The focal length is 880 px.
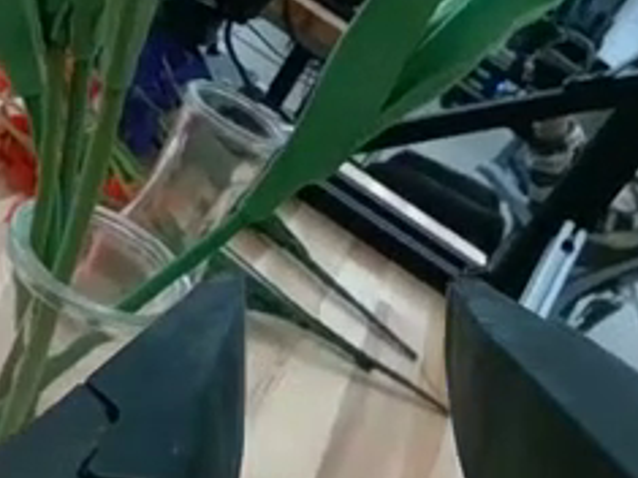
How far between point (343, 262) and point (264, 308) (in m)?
0.154

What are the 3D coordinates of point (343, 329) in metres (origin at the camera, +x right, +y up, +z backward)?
(0.015, -0.060, -0.597)

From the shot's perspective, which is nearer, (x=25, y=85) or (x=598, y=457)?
(x=598, y=457)

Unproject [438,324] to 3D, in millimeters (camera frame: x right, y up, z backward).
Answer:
(93, -66, -704)

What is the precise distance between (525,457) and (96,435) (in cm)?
4.2

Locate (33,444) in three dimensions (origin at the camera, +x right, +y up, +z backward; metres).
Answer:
(-0.021, -0.015, -0.065)

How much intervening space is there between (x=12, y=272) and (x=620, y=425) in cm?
14.9

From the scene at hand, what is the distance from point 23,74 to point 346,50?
7.3 centimetres

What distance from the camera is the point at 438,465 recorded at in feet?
1.712

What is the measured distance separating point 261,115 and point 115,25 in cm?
21.3

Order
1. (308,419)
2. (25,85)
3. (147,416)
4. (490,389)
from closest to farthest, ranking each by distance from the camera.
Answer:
(147,416)
(490,389)
(25,85)
(308,419)

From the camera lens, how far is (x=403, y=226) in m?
0.797

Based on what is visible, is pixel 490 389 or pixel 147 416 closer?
pixel 147 416

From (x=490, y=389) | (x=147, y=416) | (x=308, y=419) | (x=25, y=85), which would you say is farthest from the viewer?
(x=308, y=419)

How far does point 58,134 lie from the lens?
0.191 meters

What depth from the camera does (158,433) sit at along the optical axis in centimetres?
6.7

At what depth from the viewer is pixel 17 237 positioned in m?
0.191

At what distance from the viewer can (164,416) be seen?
0.228ft

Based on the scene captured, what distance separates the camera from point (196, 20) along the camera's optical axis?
733mm

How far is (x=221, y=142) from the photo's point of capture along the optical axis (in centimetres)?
34.8

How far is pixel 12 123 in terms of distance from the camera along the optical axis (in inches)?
21.26

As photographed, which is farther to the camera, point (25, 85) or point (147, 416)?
point (25, 85)
